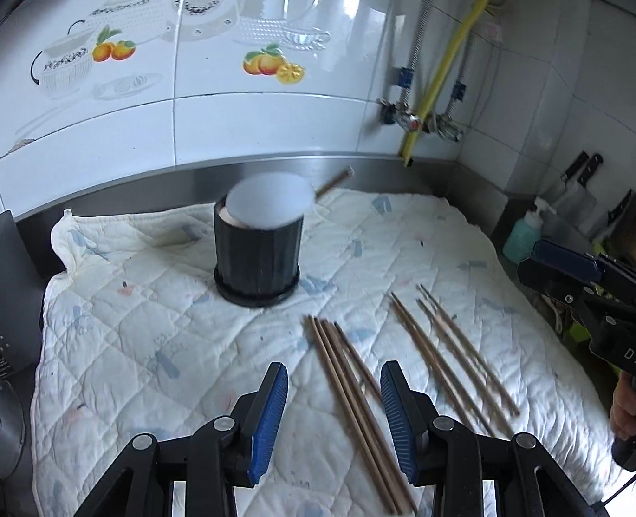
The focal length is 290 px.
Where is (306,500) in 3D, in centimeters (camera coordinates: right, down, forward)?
(-1.3, 20.0, 17.6)

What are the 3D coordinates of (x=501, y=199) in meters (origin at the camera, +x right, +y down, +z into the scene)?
(0.427, -0.154, 0.568)

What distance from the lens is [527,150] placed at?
0.513 m

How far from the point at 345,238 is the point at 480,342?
0.907ft

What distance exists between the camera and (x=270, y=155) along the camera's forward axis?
1.511ft

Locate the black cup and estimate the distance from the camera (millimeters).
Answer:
(258, 260), 311 millimeters

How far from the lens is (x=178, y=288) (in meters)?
0.347

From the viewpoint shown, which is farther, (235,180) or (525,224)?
(525,224)

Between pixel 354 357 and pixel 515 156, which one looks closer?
pixel 354 357

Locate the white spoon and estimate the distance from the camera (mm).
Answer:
(269, 201), 222 mm

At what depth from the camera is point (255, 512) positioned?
161 mm

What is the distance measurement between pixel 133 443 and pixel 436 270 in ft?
1.570

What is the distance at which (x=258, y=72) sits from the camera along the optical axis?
0.366m

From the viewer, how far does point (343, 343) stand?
31.8 cm

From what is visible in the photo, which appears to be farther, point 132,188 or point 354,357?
point 132,188

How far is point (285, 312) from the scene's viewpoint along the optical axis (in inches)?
13.53

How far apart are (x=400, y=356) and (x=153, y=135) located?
18.07 inches

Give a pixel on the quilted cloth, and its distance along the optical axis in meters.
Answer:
(148, 325), 0.295 meters

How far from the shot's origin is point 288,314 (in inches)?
13.49

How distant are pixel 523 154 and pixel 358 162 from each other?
0.408 meters
